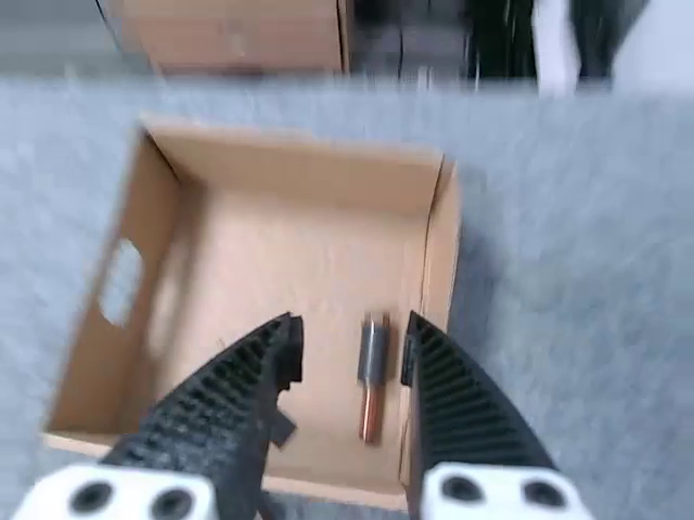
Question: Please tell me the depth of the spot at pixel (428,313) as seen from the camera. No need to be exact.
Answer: around 11 in

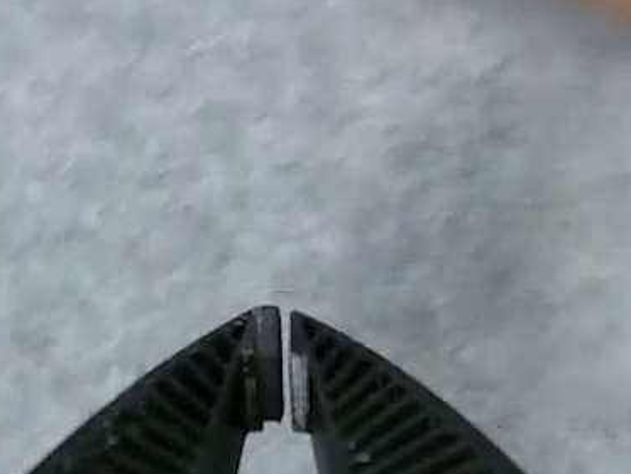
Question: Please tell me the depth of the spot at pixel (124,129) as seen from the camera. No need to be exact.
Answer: around 9 in

